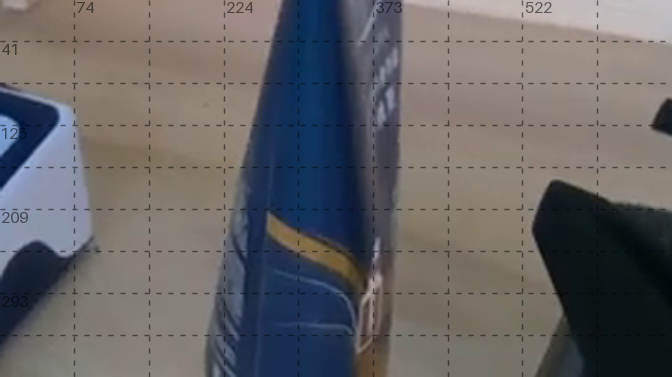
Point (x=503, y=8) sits 0.588 m from the camera.
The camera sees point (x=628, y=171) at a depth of 0.453 m.
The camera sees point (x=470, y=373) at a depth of 0.313 m.
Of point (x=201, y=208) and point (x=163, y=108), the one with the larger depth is point (x=163, y=108).
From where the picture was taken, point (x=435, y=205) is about 0.402 m away.
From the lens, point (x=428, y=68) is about 0.518 m away.
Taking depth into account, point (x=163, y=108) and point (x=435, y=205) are 0.163 m apart.
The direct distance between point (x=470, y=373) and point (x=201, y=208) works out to 0.147 m.
